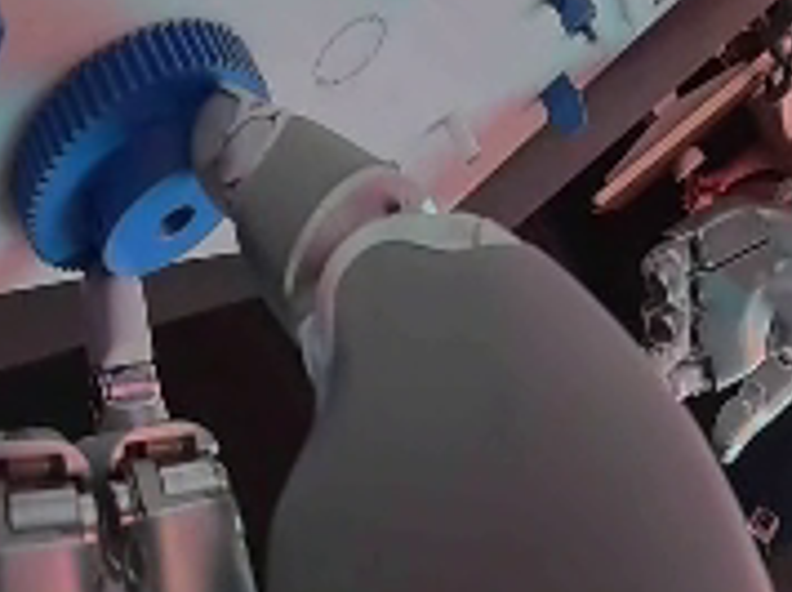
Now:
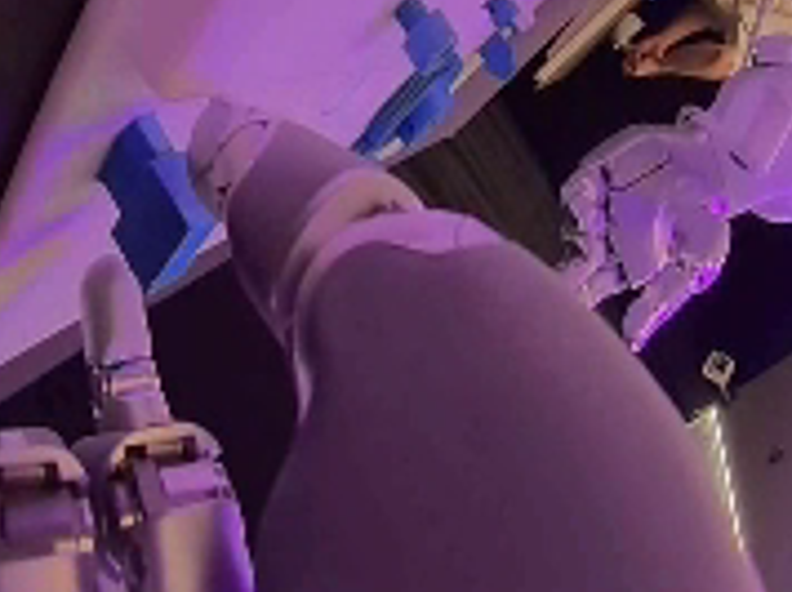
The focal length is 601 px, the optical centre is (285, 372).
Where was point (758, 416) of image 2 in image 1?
out of view
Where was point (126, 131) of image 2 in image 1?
out of view
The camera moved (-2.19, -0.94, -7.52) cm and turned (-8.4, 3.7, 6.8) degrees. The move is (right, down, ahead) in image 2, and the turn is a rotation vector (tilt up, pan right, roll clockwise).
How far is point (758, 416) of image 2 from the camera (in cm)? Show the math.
In image 1: out of view, so can't triangulate
Depth by eye ≈ 219.9 cm
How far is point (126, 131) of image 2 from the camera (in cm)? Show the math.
In image 1: out of view, so can't triangulate
Depth by eye ≈ 11.9 cm
